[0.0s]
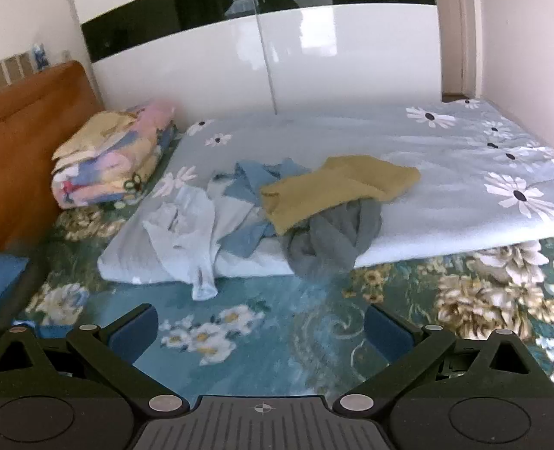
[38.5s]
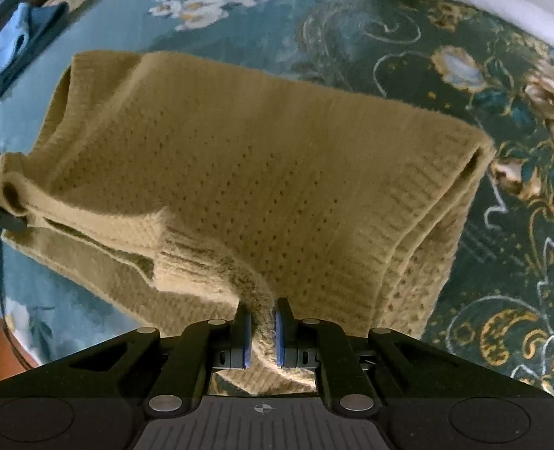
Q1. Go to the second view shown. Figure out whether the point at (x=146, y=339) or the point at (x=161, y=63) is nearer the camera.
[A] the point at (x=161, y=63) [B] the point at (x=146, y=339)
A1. [B] the point at (x=146, y=339)

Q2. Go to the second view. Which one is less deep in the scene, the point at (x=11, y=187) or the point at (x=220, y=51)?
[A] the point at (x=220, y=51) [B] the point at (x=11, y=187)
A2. [B] the point at (x=11, y=187)

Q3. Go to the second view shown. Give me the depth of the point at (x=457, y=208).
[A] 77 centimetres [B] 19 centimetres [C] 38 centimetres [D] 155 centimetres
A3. [B] 19 centimetres

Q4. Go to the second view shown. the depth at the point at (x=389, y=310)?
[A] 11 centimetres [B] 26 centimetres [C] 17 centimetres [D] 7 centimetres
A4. [C] 17 centimetres

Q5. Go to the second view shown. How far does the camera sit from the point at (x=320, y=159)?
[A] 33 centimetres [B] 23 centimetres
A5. [B] 23 centimetres

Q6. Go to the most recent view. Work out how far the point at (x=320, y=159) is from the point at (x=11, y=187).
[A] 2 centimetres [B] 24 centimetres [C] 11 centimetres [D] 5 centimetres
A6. [B] 24 centimetres

